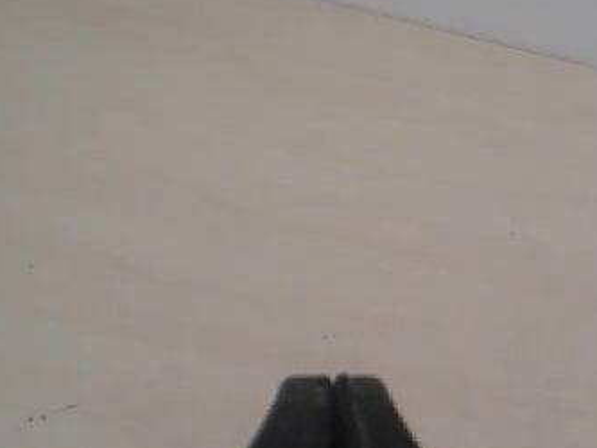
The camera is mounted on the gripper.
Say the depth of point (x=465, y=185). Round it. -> about 0.49 m
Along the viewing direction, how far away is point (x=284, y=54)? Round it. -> about 0.58 m
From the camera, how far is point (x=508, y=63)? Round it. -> about 0.64 m
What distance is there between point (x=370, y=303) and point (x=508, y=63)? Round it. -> about 0.31 m
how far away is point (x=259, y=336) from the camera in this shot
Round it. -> about 0.37 m
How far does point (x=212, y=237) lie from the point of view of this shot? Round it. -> about 0.42 m
